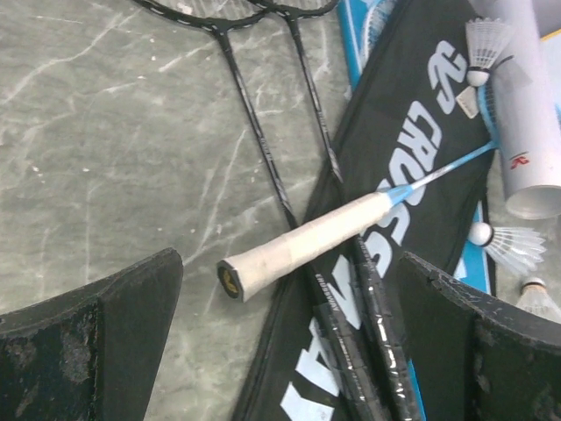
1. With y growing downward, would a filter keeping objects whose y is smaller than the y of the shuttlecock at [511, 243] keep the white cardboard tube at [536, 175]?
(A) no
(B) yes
(B)
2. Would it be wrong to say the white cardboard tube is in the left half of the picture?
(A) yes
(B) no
(A)
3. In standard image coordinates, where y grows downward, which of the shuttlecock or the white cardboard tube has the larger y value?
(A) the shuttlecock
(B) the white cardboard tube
(A)
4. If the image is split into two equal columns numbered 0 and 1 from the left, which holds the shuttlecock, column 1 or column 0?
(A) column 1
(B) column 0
(A)
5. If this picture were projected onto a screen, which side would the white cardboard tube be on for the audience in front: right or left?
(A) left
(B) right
(B)
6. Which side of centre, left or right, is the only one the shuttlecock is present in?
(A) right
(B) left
(A)
